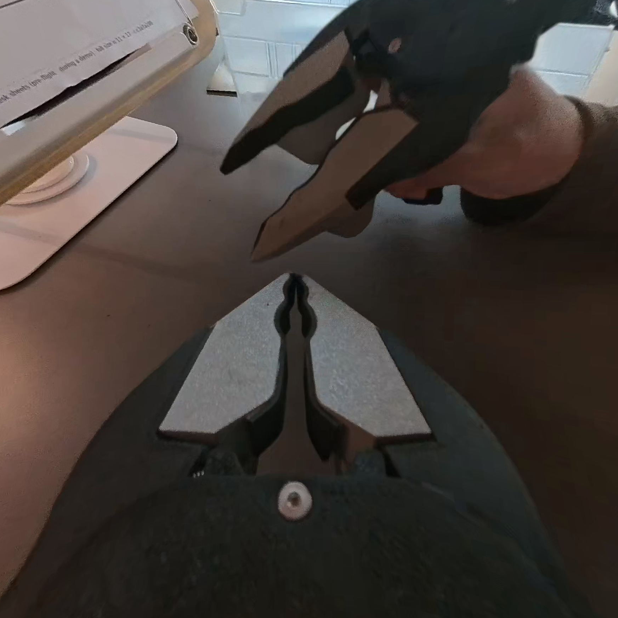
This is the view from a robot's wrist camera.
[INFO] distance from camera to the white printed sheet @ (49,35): 6 in
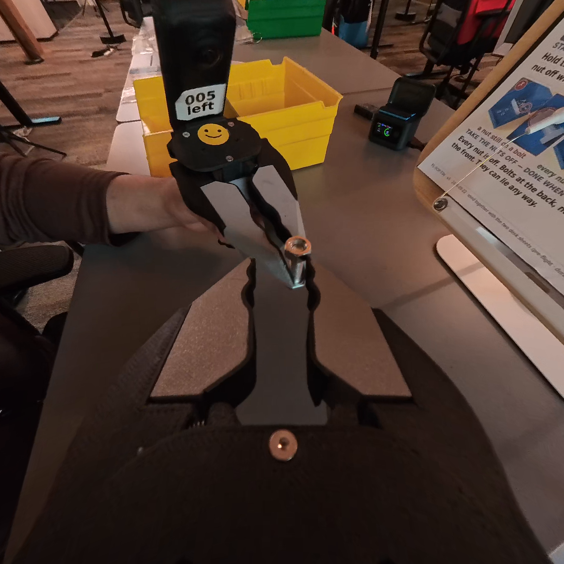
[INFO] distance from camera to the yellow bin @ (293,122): 14 in
